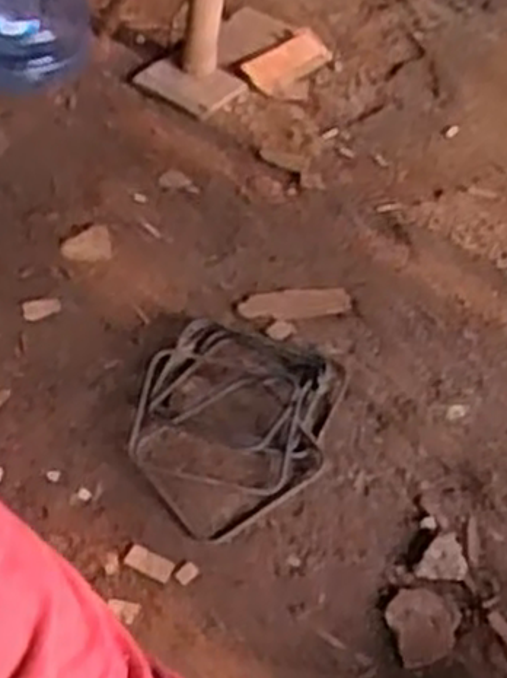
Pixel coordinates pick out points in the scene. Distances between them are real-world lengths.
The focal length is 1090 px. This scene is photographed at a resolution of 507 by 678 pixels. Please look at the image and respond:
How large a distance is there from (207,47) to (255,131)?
0.191 metres

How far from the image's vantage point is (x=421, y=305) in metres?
1.829

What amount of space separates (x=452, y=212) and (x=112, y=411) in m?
0.753

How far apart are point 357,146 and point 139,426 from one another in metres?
0.817

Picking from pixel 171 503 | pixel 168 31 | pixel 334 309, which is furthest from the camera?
pixel 168 31

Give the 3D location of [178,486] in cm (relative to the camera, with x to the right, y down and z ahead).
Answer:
(-10.6, 20.7, 151.9)

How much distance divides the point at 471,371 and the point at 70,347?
62.8 cm

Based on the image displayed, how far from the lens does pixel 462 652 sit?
1400 millimetres

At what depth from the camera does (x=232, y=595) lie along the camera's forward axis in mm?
1440

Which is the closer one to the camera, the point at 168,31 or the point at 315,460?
the point at 315,460

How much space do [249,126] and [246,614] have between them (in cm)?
110.5

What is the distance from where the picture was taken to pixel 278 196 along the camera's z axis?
200.5cm

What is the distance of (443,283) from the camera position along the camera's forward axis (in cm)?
186.7

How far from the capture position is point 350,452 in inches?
61.79

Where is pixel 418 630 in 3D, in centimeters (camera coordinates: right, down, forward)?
(21.7, 38.2, 141.0)

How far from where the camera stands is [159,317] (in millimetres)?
1738

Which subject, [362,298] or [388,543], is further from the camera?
[362,298]

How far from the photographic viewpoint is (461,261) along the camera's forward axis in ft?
6.249

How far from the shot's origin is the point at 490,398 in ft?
5.431

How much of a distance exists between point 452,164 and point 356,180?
7.02 inches

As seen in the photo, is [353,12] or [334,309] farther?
[353,12]

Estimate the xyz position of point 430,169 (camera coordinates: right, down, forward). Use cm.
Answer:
(32.6, -31.0, 204.3)

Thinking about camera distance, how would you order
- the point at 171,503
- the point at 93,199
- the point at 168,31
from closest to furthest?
the point at 171,503 < the point at 93,199 < the point at 168,31
